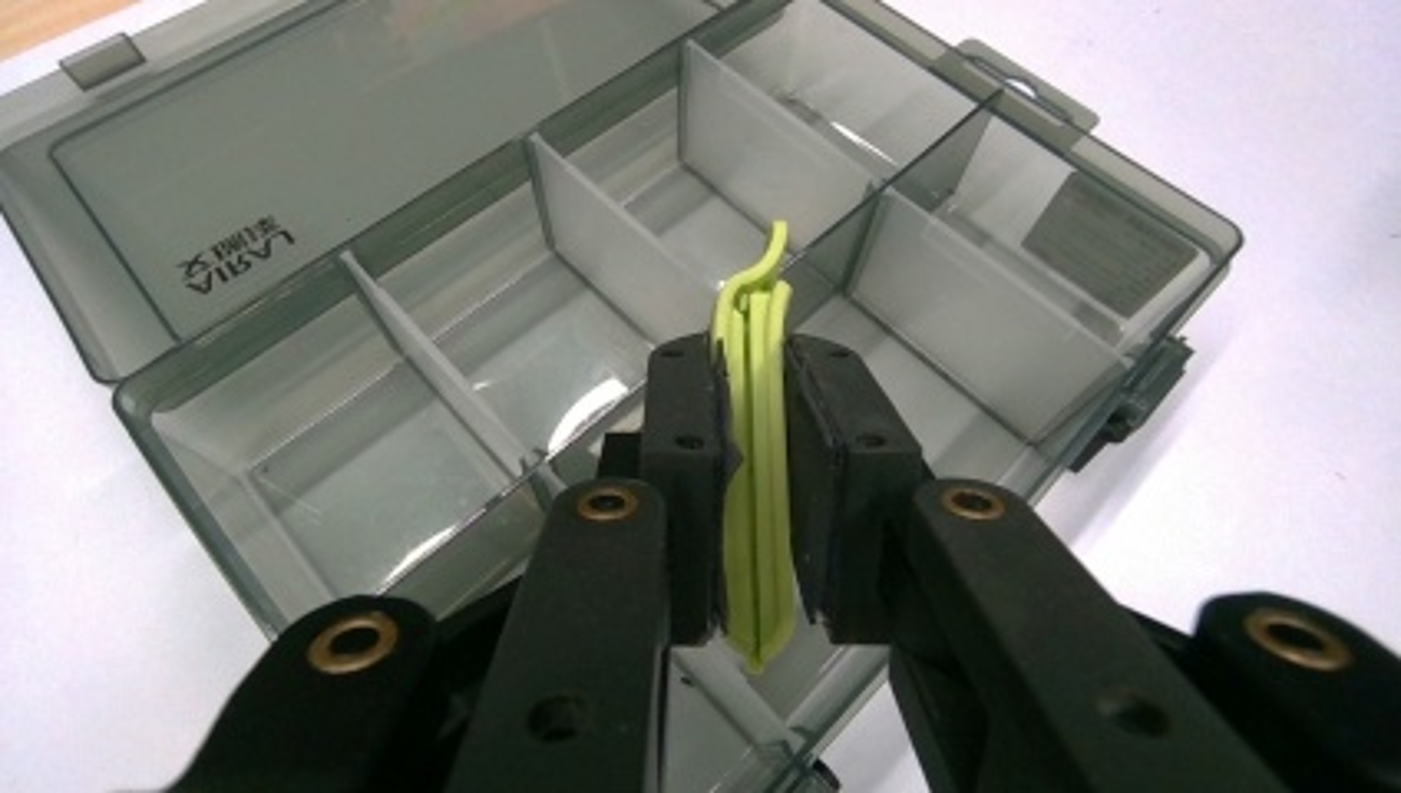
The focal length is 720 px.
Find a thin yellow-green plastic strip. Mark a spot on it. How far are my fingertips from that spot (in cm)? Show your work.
Where the fingertips would meet: at (764, 409), depth: about 11.2 cm
Thin yellow-green plastic strip: at (755, 325), depth: about 9.5 cm
Forward = object depth - fingertip depth = 9.5 - 11.2 = -1.7 cm
Right of the fingertips: about -0.3 cm
Down from the fingertips: about -1.1 cm
Straight-line distance = sqrt(forward^2 + right^2 + down^2) = sqrt((-1.7)^2 + (-0.3)^2 + (-1.1)^2) = 2.0 cm
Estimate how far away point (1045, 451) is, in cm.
15.4
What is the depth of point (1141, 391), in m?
0.146
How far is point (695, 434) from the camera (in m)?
0.081
